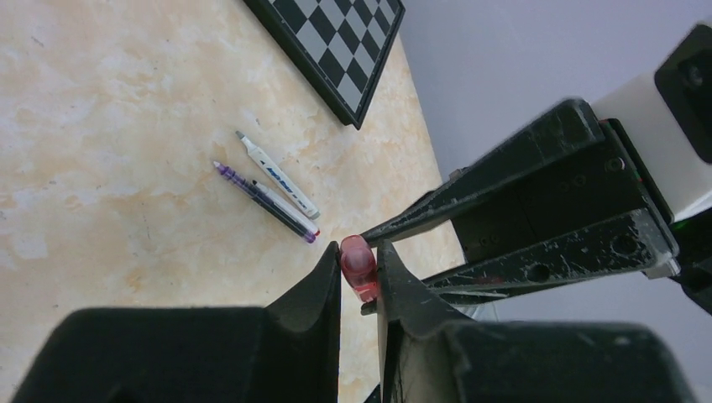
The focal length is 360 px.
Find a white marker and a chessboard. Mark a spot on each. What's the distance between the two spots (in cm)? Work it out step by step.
White marker: at (260, 159), depth ≈ 32.0 cm
Chessboard: at (334, 34), depth ≈ 42.7 cm
Gap across the image ≈ 17.0 cm
Depth gap = 42.7 − 32.0 = 10.7 cm
Straight-line distance = √(gap across the image² + depth gap²) = √(17.0² + 10.7²) = 20.1 cm
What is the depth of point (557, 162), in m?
0.156
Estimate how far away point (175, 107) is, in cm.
27.3
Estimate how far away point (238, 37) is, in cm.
33.6
